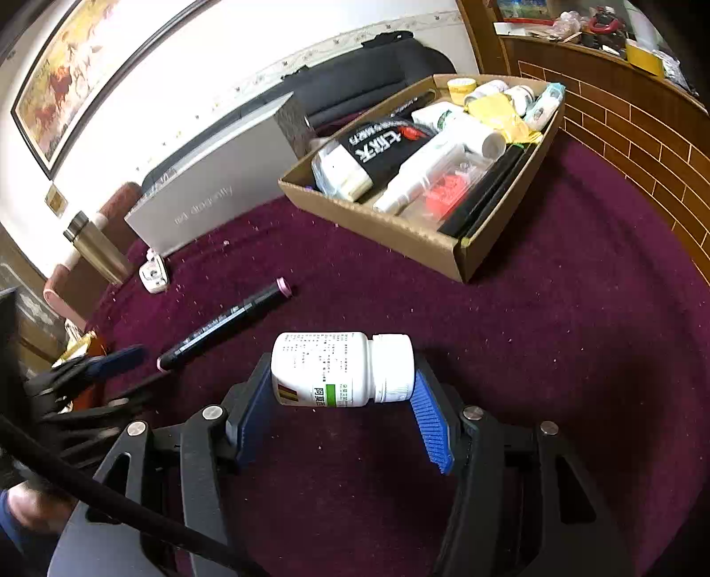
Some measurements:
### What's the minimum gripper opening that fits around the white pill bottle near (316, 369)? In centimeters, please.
3.0 cm

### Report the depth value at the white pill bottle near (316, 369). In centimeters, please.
10.1 cm

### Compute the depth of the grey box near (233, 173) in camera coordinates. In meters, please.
0.283 m

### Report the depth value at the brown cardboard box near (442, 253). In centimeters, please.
13.4 cm

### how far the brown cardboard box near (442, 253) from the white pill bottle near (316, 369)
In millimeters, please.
86 mm

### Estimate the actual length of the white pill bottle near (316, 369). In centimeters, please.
5.6 cm

